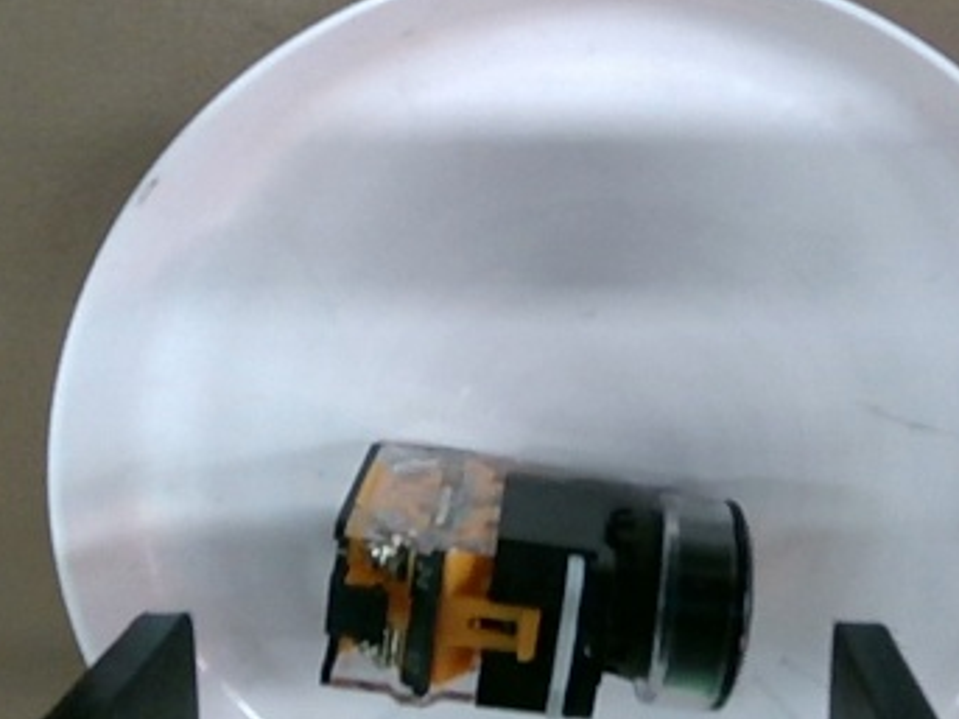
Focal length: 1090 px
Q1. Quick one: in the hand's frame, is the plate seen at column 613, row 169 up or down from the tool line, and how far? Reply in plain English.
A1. Move 2.8 inches up.

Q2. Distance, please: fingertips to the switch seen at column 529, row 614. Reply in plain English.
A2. The gap is 0.2 inches.

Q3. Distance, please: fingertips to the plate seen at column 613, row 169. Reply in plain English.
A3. The gap is 3.1 inches.

